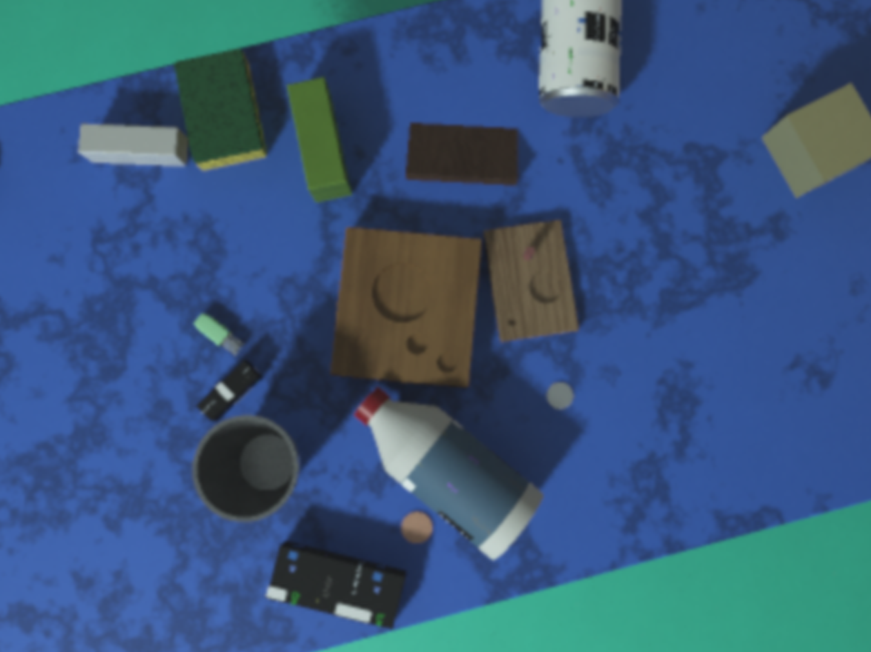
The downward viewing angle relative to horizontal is 85°.
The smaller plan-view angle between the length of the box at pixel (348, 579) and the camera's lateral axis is 14°.
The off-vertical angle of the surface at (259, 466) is 90°.
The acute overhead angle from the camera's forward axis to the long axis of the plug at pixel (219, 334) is 49°.
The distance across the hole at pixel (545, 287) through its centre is 28 mm.
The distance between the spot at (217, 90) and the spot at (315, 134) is 98 mm.
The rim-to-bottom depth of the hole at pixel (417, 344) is 7 mm.
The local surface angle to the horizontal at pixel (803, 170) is 89°.
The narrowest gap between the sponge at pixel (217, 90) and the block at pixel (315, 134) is 32 mm.
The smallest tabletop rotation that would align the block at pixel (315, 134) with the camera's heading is 9°.
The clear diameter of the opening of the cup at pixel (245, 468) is 70 mm.
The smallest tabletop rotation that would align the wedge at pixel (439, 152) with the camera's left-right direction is 3°.
